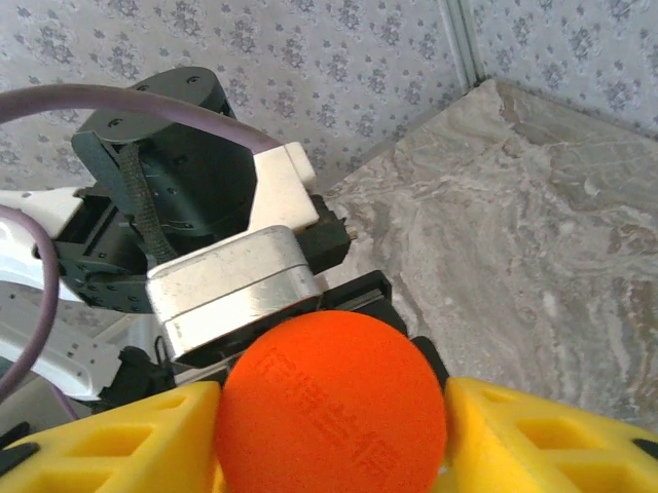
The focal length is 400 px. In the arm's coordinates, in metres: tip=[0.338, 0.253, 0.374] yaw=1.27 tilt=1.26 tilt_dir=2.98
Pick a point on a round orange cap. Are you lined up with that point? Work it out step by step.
Round orange cap: pixel (329, 380)
Spot straight below the gripper: (334, 398)
Offset right in the image ~ 0.003 m
Offset up in the image ~ -0.001 m
Image right, in the arm's axes = (cos(yaw), sin(yaw)) = (cos(1.27), sin(1.27)) = (0.296, 0.955)
Image up, in the arm's axes = (-sin(yaw), cos(yaw)) = (-0.955, 0.296)
Move = offset right * image right + offset up * image up = 0.003 * (0.296, 0.955) + (-0.001) * (-0.955, 0.296) = (0.002, 0.003) m
New position = tip + move = (0.338, 0.253) + (0.002, 0.003) = (0.340, 0.256) m
Length of the move = sqrt(0.002**2 + 0.003**2) = 0.004 m
Lined up (within 0.02 m)? 0.004 < 0.02, so yes
